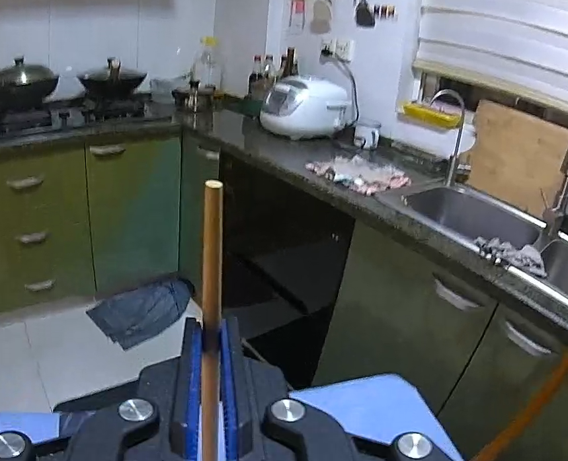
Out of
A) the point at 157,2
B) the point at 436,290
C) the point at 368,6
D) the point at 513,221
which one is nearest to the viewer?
the point at 436,290

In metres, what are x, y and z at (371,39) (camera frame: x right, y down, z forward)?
(0.367, -0.733, 1.438)

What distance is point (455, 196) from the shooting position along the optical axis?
1.113 m

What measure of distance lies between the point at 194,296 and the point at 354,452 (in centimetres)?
182.2

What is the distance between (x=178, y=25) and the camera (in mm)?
1867

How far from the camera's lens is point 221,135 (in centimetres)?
140.0

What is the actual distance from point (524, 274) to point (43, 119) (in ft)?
5.234

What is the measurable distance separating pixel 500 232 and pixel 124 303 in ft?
4.897

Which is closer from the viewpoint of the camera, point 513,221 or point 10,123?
point 513,221

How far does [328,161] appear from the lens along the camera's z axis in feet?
3.959

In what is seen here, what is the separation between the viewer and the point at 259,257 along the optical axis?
4.363 ft

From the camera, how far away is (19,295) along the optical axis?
1.367 meters

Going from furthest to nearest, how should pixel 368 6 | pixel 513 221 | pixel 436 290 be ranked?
pixel 368 6 → pixel 513 221 → pixel 436 290

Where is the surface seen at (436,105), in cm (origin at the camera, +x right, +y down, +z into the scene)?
(57.4, -44.9, 137.3)

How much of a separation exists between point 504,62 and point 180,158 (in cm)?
129.4

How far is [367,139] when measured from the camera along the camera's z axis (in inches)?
56.26

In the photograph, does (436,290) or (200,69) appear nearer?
(436,290)

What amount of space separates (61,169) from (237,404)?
144.8cm

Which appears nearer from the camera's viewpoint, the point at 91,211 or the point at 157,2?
the point at 91,211

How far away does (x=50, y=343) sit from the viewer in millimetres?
1372

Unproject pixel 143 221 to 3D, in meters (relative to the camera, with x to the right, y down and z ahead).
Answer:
(-0.580, -0.038, 1.613)

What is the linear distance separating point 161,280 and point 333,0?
4.895 ft

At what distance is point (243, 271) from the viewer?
142.3 cm
